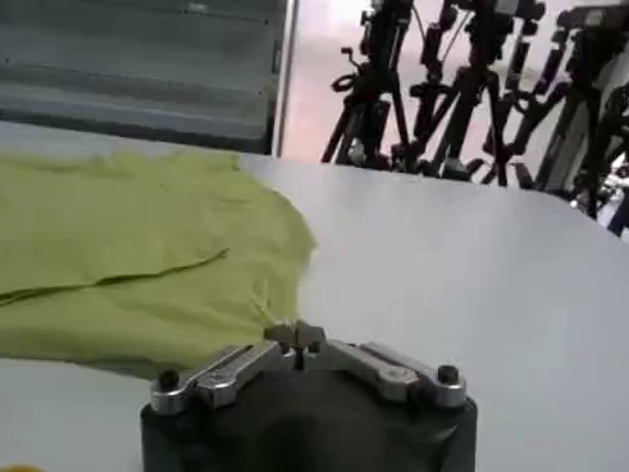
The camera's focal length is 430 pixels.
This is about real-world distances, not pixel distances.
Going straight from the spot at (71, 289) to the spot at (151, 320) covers 6.1 cm.
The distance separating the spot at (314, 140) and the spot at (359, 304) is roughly 116.8 cm.
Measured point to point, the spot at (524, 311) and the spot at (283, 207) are 21.8 cm apart.
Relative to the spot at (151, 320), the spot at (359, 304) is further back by 5.3 cm.
